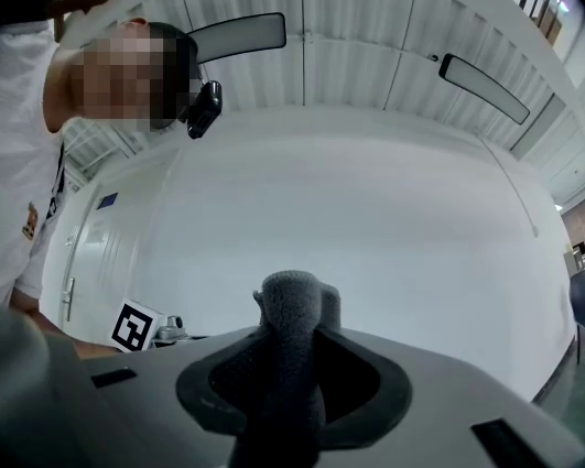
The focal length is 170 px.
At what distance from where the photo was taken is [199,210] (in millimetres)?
762

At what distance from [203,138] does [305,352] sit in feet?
4.608

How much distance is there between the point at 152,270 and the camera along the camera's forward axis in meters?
0.638

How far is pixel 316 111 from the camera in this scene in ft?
3.760

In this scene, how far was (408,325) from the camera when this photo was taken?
1.702 ft

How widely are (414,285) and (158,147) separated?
1.946 metres

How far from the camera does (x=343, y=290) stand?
0.591 meters

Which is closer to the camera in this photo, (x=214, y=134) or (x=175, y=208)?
(x=175, y=208)

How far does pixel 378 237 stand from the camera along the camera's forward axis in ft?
2.226

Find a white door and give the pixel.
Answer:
(88, 258)

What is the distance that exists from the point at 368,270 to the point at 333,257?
0.501 feet

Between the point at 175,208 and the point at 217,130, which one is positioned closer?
the point at 175,208

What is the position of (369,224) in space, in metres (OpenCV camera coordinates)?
(0.345, -0.046, 0.705)

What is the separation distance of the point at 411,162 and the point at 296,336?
48.23 inches

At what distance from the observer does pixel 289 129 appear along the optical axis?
3.367ft

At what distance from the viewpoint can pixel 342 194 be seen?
0.776m

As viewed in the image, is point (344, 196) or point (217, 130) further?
point (217, 130)

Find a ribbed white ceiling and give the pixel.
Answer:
(358, 25)

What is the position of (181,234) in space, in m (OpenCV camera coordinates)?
(-0.532, -0.004, 0.712)
